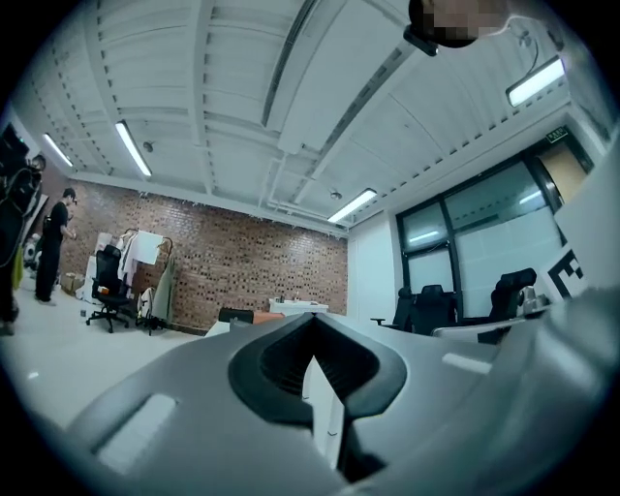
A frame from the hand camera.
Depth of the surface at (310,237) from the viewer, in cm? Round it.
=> It's 330 centimeters away.
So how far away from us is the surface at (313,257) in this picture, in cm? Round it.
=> 320 centimeters, roughly.
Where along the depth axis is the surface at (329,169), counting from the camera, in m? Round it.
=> Maybe 2.13 meters.
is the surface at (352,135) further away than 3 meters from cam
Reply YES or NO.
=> NO
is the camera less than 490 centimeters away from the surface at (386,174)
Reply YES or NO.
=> YES
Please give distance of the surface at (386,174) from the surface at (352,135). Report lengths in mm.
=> approx 927 millimeters
